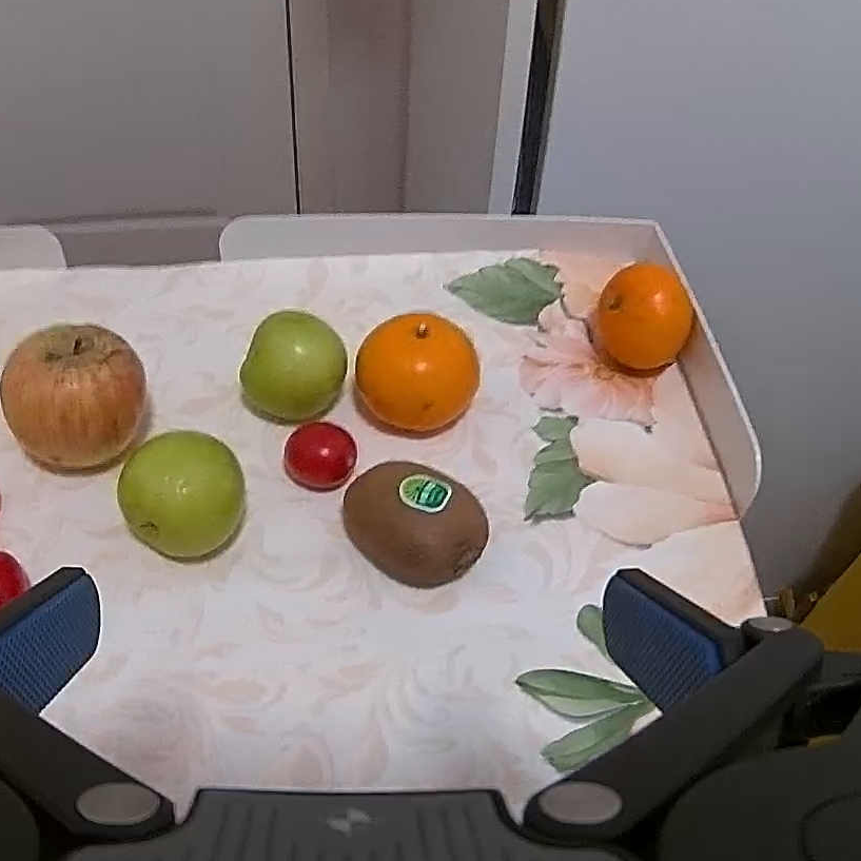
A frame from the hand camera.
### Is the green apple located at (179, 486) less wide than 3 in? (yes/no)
Yes

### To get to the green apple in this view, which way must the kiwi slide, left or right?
Left

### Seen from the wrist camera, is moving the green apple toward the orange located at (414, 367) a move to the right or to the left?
Right

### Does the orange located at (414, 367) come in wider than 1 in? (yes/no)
Yes

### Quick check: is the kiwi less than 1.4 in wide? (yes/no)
No

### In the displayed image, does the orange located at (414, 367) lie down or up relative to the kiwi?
Up

